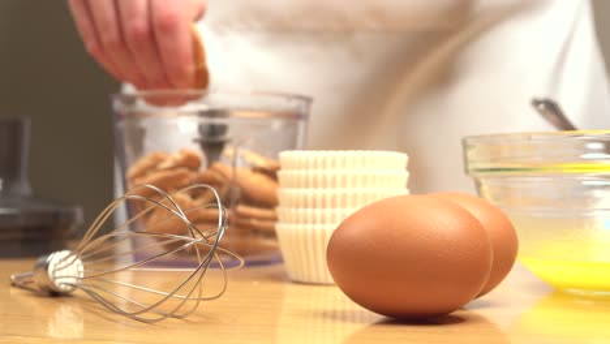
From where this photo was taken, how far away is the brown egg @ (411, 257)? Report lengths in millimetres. 512mm
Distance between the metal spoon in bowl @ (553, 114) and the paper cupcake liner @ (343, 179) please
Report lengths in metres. 0.130m
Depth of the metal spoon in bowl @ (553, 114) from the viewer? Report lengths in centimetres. 71.0cm
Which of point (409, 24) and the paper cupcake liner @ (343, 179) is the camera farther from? point (409, 24)
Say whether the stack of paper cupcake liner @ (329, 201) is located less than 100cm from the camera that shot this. yes
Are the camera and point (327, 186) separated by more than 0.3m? yes
